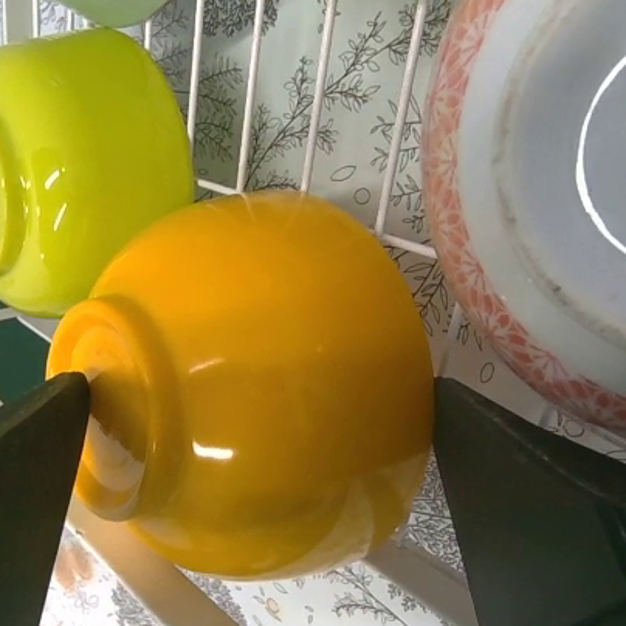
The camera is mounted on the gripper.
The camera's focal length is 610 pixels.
<question>How far forward of the tool tip is the lime-yellow bowl located at (64, 144), along the tool axis, in millimetres?</question>
<answer>74 mm</answer>
<question>Please check if the fingers are aligned to the lime-yellow bowl located at (64, 144) within 37 mm. Return a boolean.</question>
<answer>false</answer>
<question>Find the left/right offset of the pink-patterned bowl located at (597, 155) relative to the tips of the gripper. Give it in millimetres.</question>
<answer>40 mm to the right</answer>
<question>Camera distance of the pink-patterned bowl located at (597, 155), in millimetres?</question>
<answer>70 mm</answer>
